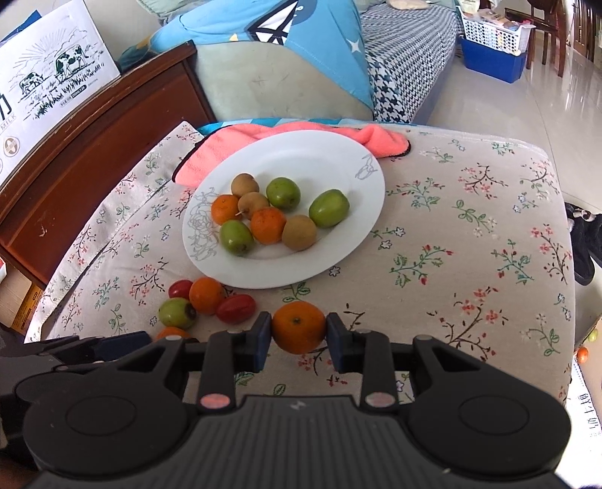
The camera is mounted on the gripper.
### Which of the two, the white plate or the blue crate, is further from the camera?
the blue crate

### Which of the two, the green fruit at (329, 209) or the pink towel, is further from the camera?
the pink towel

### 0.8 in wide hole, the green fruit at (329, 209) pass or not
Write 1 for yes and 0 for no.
0

